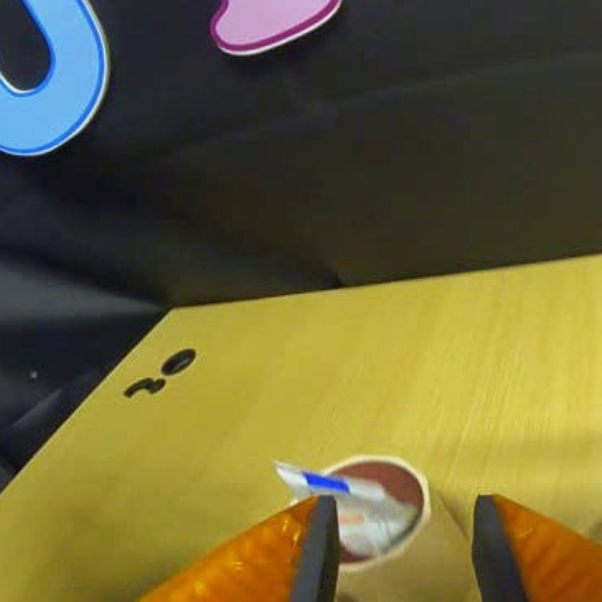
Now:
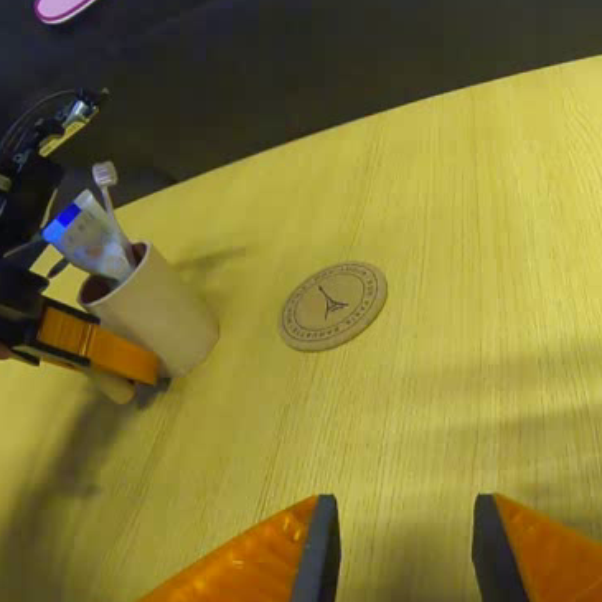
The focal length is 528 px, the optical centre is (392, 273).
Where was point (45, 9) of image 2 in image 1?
[227, 31]
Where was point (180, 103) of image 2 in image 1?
[396, 196]
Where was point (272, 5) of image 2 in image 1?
[567, 91]
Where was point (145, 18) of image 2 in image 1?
[376, 75]
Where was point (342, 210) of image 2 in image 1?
out of view
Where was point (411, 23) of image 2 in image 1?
out of view
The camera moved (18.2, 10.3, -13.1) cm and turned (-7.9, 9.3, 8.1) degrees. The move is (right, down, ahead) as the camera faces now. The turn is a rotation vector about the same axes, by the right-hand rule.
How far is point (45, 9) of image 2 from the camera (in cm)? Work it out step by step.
In image 1: (227, 31)
Lens distortion: too large to triangulate
Estimated depth ≈ 45.3 cm
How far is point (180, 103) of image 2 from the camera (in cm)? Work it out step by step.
In image 1: (396, 196)
Lens distortion: too large to triangulate
Estimated depth ≈ 61.8 cm
